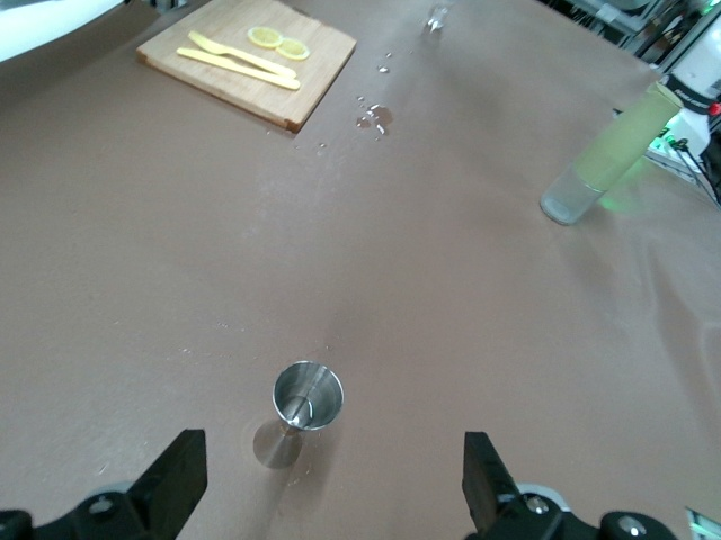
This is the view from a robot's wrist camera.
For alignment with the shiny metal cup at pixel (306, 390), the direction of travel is left.
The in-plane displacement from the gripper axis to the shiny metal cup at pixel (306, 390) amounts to 3.0 cm to the left and 3.2 cm down.
